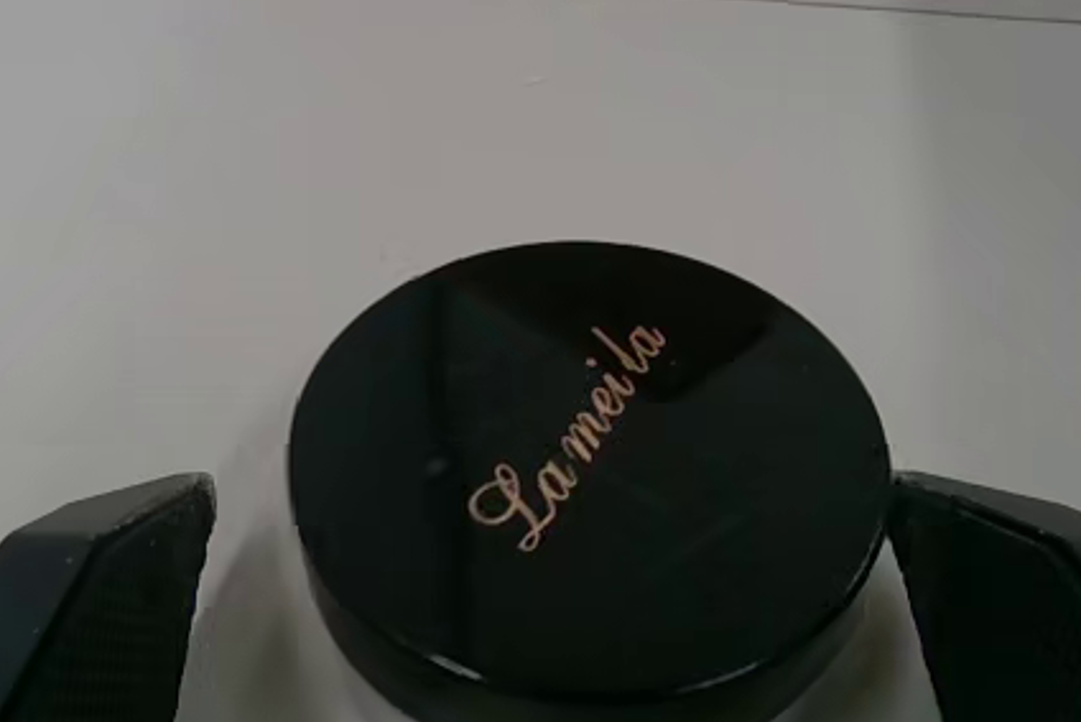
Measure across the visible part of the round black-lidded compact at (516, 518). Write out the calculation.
True size ≈ 4.9 cm
Edge pixels: (301, 544), (889, 474)
Apparent size = sqrt((889 - 301)^2 + (544 - 474)^2) = 592 px
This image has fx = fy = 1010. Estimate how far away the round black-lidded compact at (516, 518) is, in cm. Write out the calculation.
Depth = focal length * true size / apparent size = 1010 * 4.9 / 592 = 8.4 cm
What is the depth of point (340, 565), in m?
0.08
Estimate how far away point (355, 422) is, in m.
0.09
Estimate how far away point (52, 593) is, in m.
0.07
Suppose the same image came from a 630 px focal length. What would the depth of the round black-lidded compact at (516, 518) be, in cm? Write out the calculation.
Depth = focal length * true size / apparent size = 630 * 4.9 / 592 = 5.2 cm
